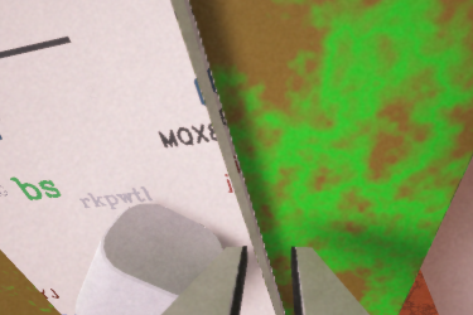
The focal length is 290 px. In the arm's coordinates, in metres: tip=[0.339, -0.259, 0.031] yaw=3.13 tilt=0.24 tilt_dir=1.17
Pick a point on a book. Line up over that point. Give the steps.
Book: pixel (76, 125)
Where the gripper would land: (277, 198)
Offset right in the image ~ -0.074 m
Offset up in the image ~ 0.040 m
Image right, in the arm's axes = (cos(yaw), sin(yaw)) = (cos(3.13), sin(3.13)) = (-1.000, 0.012)
Image up, in the arm's axes = (-sin(yaw), cos(yaw)) = (-0.012, -1.000)
Move = offset right * image right + offset up * image up = -0.074 * (-1.000, 0.012) + 0.040 * (-0.012, -1.000) = (0.074, -0.041) m
New position = tip + move = (0.339, -0.259) + (0.074, -0.041) = (0.413, -0.300) m
Length of the move = sqrt(0.074**2 + (-0.041)**2) = 0.085 m
Lined up to begin with (within 0.02 m)? 0.085 >= 0.02, so no
